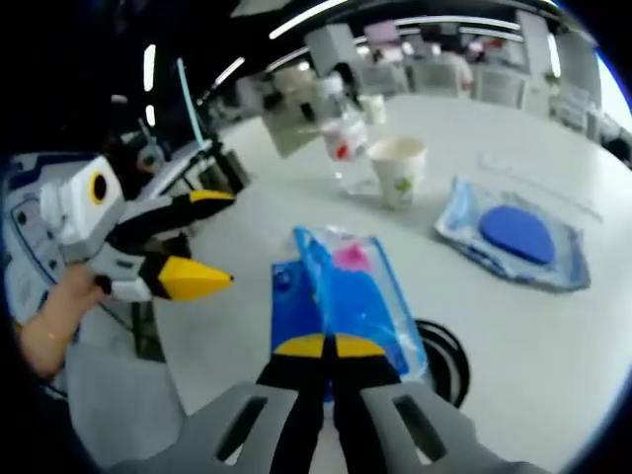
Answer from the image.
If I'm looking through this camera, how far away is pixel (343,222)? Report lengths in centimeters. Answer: The estimated depth of pixel (343,222) from the camera is 28.3 centimeters.
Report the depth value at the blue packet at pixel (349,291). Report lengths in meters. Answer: The blue packet at pixel (349,291) lies at roughly 0.136 meters from the camera.
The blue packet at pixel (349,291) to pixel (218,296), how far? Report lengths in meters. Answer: The Euclidean distance from the blue packet at pixel (349,291) to pixel (218,296) measures 0.215 meters.
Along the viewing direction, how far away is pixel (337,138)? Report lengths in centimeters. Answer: Pixel (337,138) is at a depth of 25.0 centimeters.
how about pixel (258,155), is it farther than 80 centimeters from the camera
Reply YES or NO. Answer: YES
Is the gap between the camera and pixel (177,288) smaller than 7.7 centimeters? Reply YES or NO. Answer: NO
